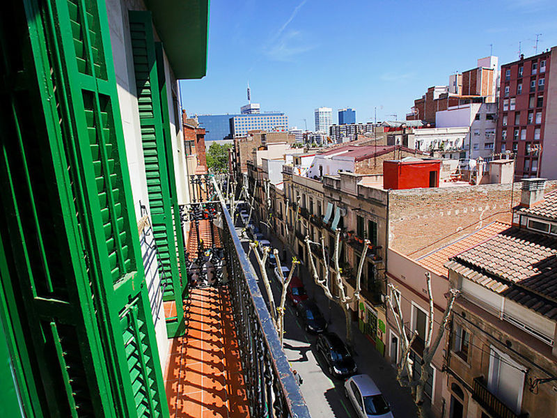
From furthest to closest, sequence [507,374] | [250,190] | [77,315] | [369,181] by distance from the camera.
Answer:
[250,190], [369,181], [507,374], [77,315]

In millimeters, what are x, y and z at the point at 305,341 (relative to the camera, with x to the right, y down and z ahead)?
(1350, 6647, 18391)

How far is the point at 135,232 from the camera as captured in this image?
2176 mm

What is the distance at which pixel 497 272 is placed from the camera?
32.4 feet

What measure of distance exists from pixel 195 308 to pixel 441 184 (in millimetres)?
17441

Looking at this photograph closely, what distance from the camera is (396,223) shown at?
16.0 m

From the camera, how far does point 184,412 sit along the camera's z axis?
12.3 feet

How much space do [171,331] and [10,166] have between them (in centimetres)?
448

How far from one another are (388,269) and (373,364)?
4315mm

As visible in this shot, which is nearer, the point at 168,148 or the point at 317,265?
the point at 168,148

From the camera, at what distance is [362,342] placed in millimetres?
18438

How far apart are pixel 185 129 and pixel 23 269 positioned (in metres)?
32.1

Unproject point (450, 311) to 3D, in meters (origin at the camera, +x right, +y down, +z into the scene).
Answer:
(5.09, 3.03, 10.83)

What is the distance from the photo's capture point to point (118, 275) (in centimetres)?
200

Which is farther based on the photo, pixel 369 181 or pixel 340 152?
pixel 340 152

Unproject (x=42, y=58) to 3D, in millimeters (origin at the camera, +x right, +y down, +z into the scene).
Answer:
(-950, -605, 1471)

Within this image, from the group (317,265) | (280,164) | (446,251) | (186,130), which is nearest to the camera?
(446,251)

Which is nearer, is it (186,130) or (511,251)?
(511,251)

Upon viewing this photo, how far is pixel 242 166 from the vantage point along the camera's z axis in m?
55.4

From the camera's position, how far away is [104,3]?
2.01 m

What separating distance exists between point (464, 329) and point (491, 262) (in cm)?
232

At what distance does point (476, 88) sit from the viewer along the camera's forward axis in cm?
5303

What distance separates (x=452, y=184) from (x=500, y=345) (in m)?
11.7
